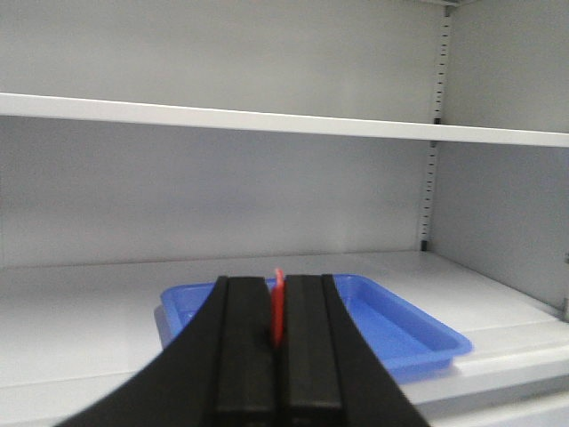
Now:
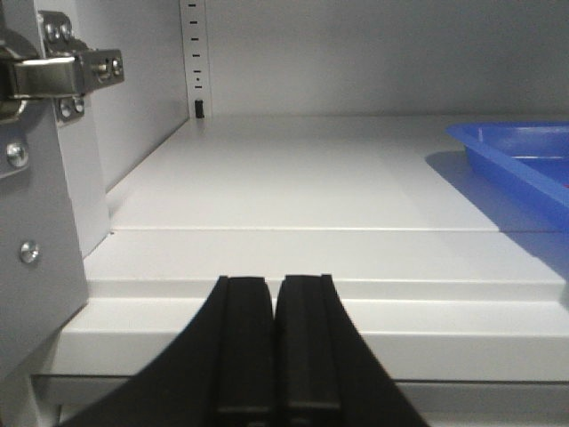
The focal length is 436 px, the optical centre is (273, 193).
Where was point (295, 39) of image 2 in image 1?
[77, 210]
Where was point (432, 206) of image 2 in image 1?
[136, 353]
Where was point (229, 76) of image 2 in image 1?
[21, 238]
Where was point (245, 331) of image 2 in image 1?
on the gripper
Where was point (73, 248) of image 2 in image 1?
out of view
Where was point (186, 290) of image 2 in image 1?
out of view
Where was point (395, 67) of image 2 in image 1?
[155, 228]
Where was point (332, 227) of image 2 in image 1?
[68, 377]
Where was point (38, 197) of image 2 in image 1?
out of view
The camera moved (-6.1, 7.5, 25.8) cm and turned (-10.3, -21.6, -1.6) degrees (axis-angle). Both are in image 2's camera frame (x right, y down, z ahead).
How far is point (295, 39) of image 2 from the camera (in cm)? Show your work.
Match in image 1: (77, 210)
Lens distortion: small
Corrected for the turn = (77, 210) rotated by (10.3, 21.6, 1.6) degrees = (253, 129)
Disparity in y = 129 - 39 = 90 px
Pixels from centre = 129 - 193 = -64 px
Depth = (focal length · move down - pixels from centre · move ahead) / disparity = (436 · 7.5 - (-64) · 25.8) / 90 = (3270 - (-1651.2)) / 90 = 4921.2 / 90 = 54.7 cm
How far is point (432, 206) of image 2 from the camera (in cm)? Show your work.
Match in image 1: (136, 353)
Lens distortion: small
Corrected for the turn = (136, 353) rotated by (10.3, 21.6, 1.6) degrees = (304, 262)
Disparity in x = 304 - 432 = -128 px
Pixels from centre = 304 - 273 = 31 px
Depth = (focal length · move right - pixels from centre · move ahead) / disparity = (436 · (-6.1) - 31 · 25.8) / (-128) = (-2659.6 - 799.8) / (-128) = -3459.4 / (-128) = 27.0 cm
